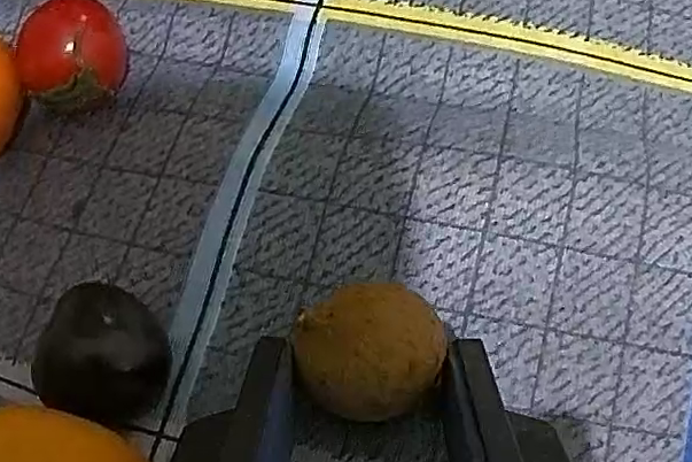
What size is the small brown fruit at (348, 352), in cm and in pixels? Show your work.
Real size ≈ 2.5 cm
Edges: (294, 352), (445, 352)
Size in pixels = 445 − 294 = 151 px
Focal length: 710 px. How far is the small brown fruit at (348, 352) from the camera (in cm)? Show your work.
Depth = focal length × real size ÷ size in pixels = 710 × 2.5 ÷ 151 = 11.8 cm
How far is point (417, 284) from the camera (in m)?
0.140
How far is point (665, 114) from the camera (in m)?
0.159
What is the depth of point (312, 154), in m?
0.156
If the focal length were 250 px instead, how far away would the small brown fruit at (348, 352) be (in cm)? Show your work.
Depth = focal length × real size ÷ size in pixels = 250 × 2.5 ÷ 151 = 4.1 cm
